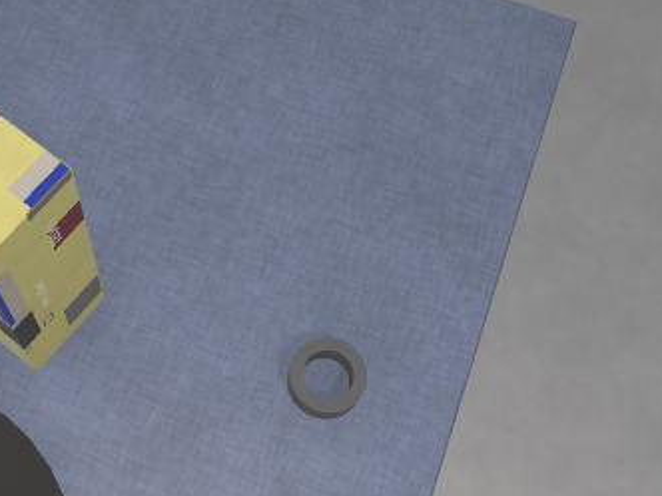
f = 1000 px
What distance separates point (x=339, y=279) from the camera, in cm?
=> 67.5
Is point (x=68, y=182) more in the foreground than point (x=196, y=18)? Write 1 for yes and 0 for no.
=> 1
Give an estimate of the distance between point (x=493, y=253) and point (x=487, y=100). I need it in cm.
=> 11.8
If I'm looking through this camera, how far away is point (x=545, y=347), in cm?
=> 138.0
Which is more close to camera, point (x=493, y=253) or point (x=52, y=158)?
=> point (x=52, y=158)
